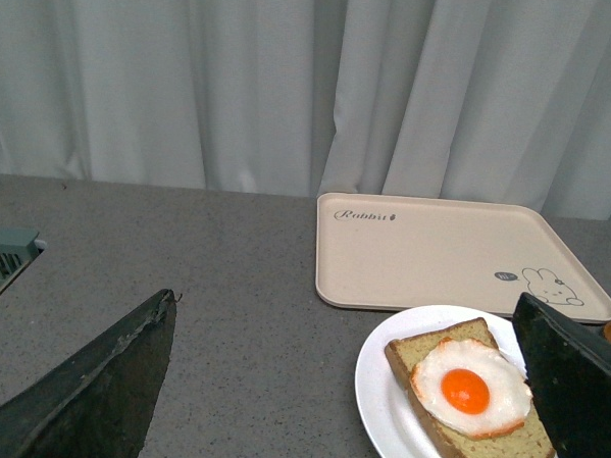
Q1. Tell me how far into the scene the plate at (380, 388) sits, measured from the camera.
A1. About 0.372 m from the camera.

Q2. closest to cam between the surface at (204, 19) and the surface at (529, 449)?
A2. It's the surface at (529, 449).

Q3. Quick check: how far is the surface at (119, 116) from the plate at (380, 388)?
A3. approx 0.556 m

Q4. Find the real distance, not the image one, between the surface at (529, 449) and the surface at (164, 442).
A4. About 0.301 m, straight-line.

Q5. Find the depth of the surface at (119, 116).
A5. Its depth is about 0.640 m.

